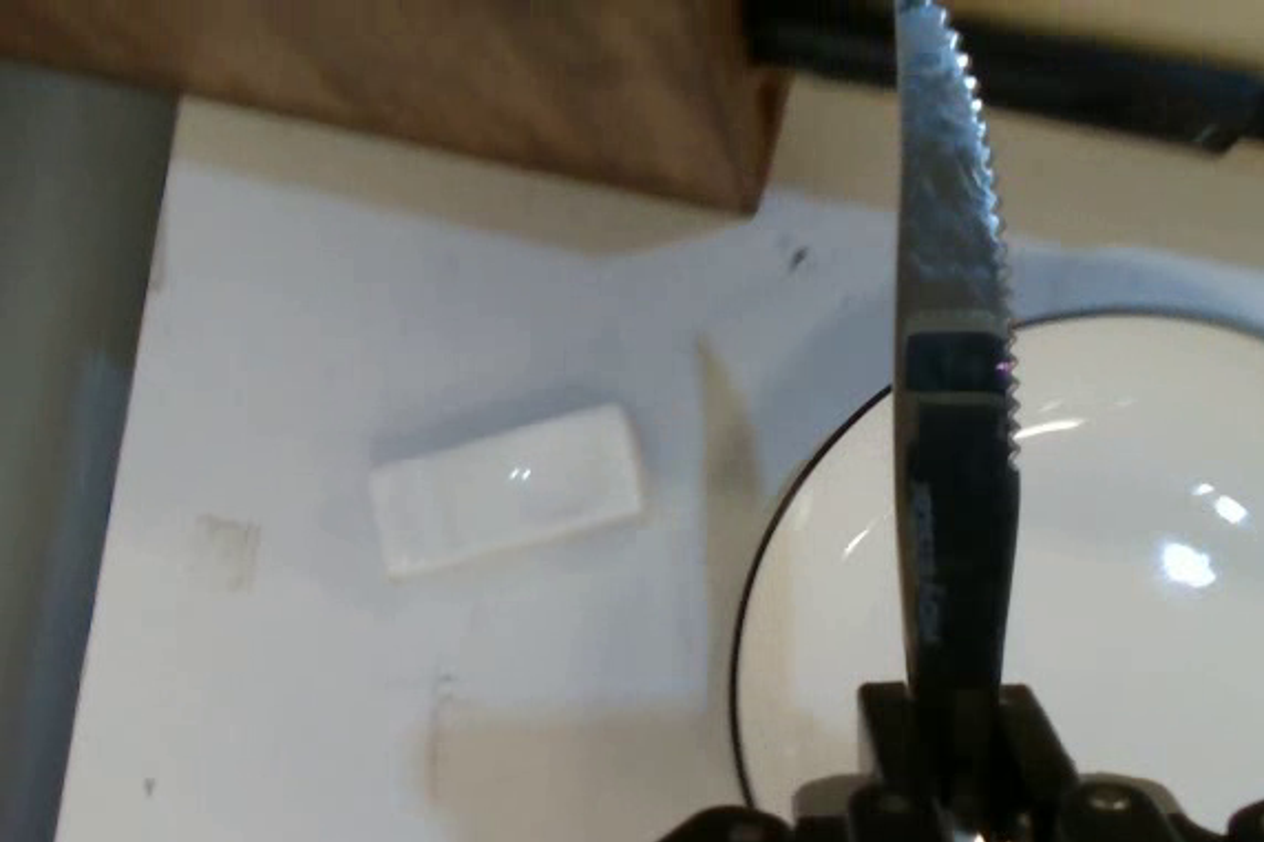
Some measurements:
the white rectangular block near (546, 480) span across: 2.9 cm
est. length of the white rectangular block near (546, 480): 7.3 cm
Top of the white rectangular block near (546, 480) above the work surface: 1.7 cm
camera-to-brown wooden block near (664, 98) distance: 29.2 cm
